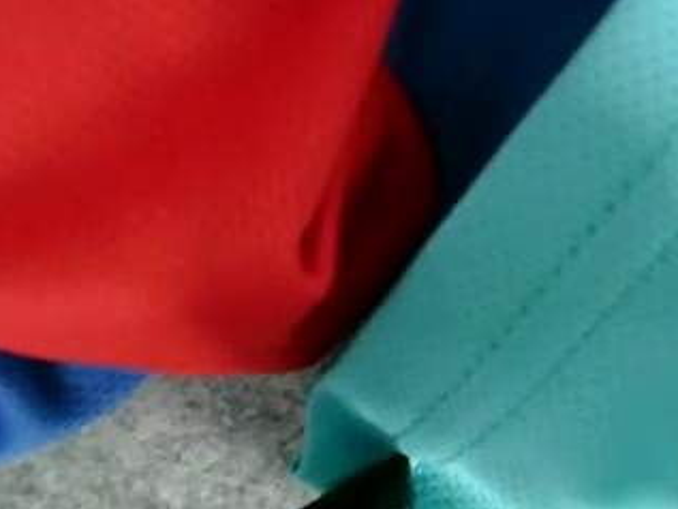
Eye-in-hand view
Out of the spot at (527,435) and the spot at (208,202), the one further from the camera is the spot at (527,435).
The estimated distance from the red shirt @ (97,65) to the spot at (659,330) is 6 cm.
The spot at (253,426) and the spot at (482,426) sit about 3 cm from each other.
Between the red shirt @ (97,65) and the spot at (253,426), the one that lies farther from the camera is the spot at (253,426).
